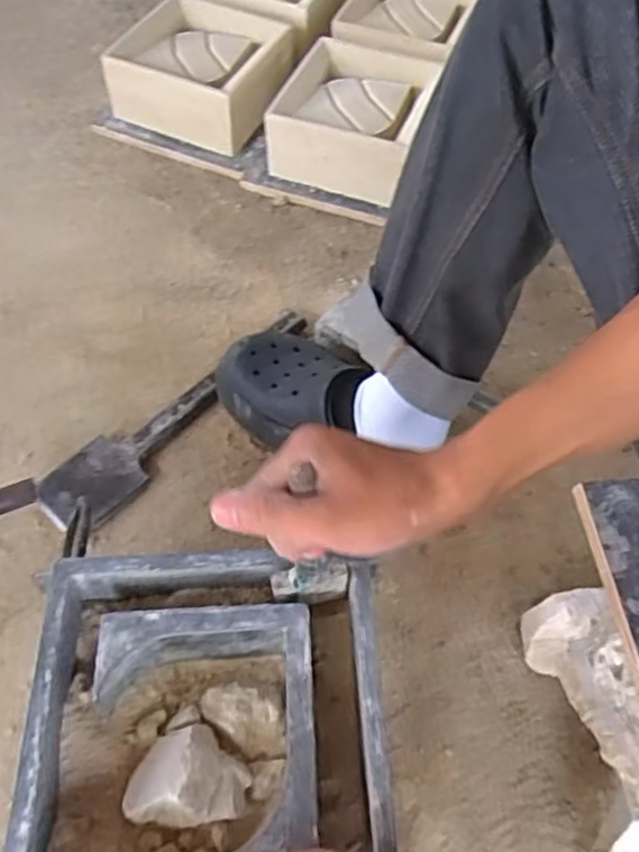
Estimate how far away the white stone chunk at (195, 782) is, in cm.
46.3
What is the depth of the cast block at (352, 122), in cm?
99.3
